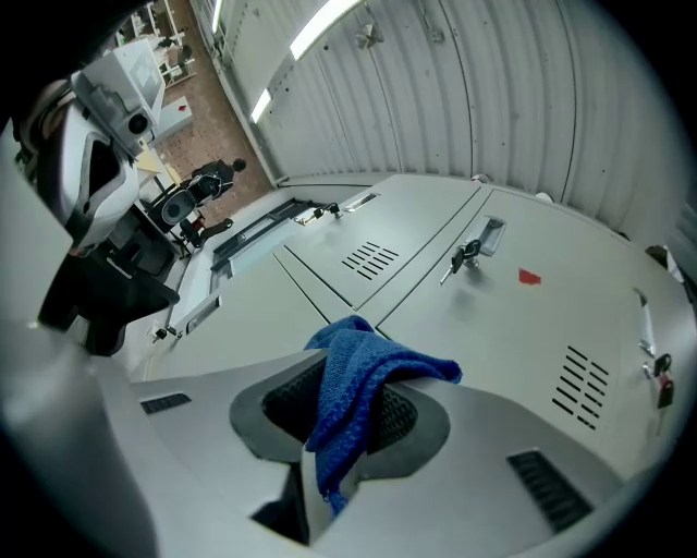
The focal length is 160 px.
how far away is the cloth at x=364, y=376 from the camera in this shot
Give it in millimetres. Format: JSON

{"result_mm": 75}

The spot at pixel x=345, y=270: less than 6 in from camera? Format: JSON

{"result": false}

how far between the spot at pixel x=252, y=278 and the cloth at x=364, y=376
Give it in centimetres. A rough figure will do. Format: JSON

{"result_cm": 30}

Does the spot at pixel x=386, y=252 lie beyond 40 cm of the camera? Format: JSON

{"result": false}

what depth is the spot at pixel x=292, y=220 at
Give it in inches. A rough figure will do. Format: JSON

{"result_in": 109}

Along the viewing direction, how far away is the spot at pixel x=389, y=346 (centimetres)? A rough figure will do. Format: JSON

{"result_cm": 9}

